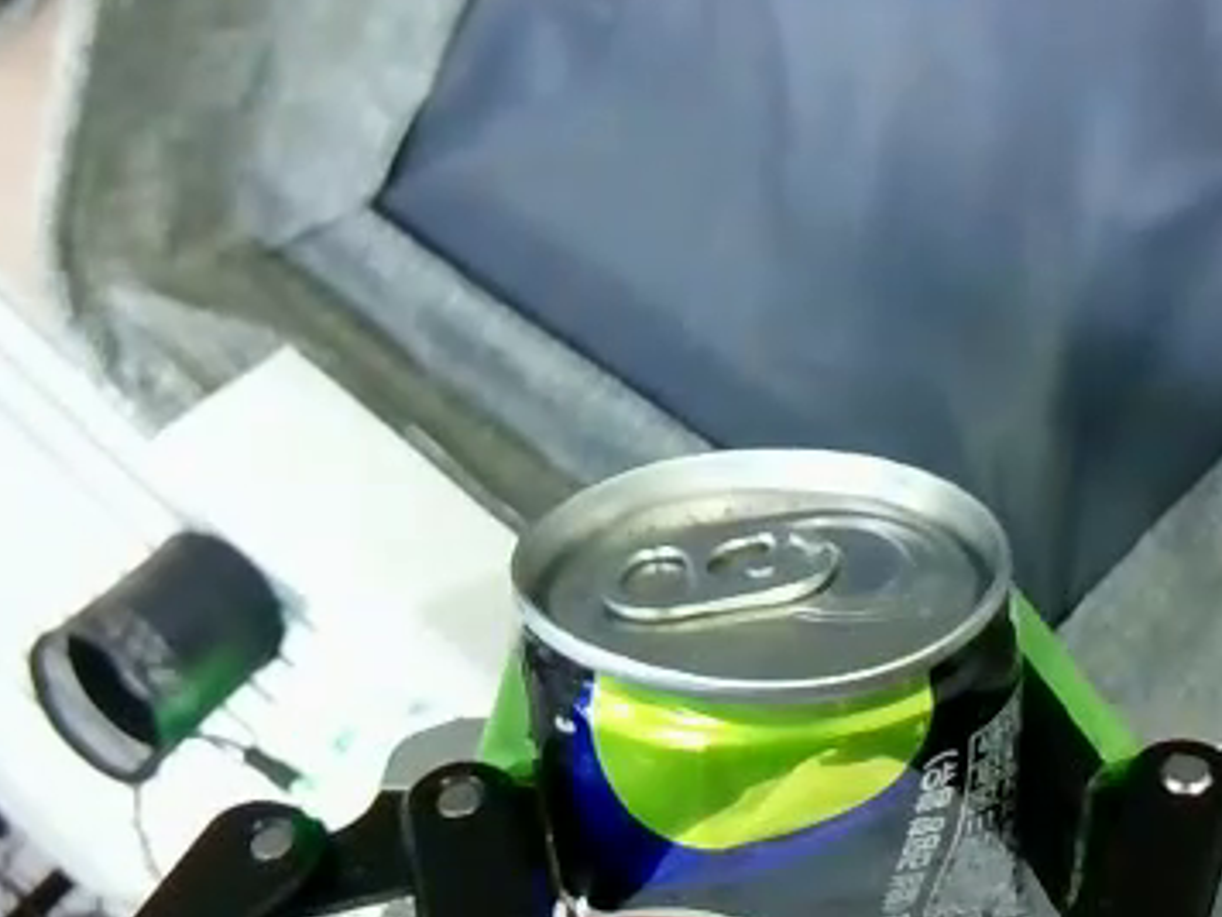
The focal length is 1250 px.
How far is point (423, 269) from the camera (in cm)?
31.1
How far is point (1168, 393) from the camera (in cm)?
27.7
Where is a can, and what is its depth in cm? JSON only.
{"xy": [774, 654], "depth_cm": 11.2}
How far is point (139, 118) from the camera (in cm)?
25.8
